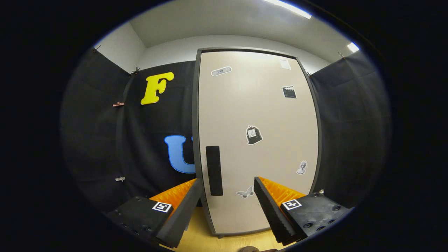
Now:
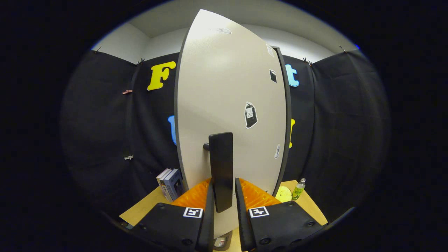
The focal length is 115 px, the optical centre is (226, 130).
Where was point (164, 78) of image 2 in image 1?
[160, 91]
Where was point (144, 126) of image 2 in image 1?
[136, 145]
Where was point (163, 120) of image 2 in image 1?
[158, 140]
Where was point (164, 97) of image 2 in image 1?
[159, 114]
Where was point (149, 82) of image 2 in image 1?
[143, 95]
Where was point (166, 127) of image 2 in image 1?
[162, 148]
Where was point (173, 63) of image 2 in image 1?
[171, 74]
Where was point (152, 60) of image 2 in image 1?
[147, 70]
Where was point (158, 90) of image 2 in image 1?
[152, 104]
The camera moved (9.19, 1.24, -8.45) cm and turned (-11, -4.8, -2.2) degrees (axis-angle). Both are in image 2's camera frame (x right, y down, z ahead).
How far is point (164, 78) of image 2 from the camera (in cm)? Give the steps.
In image 1: (160, 91)
Lens distortion: too large to triangulate
Estimated depth ≈ 75.8 cm
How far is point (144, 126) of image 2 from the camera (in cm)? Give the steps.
In image 1: (136, 145)
Lens distortion: too large to triangulate
Estimated depth ≈ 79.8 cm
